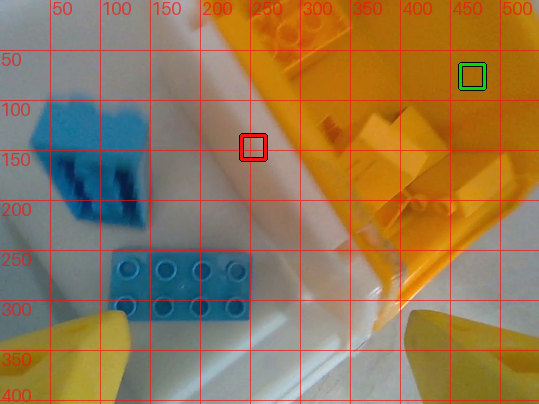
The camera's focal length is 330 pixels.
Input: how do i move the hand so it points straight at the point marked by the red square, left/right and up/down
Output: left: 4 mm and up: 41 mm
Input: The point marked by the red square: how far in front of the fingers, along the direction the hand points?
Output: 37 mm
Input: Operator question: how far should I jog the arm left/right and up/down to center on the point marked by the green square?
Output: right: 102 mm and up: 58 mm
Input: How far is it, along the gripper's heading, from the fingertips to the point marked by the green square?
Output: 105 mm
